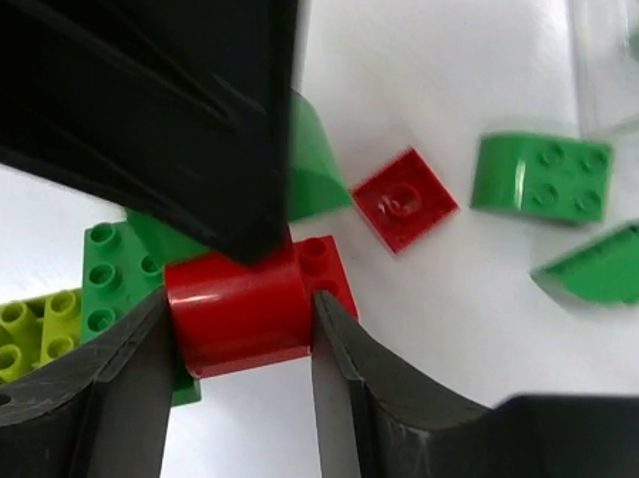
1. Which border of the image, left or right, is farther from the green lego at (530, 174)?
left
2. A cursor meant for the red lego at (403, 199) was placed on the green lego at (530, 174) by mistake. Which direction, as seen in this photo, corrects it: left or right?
left
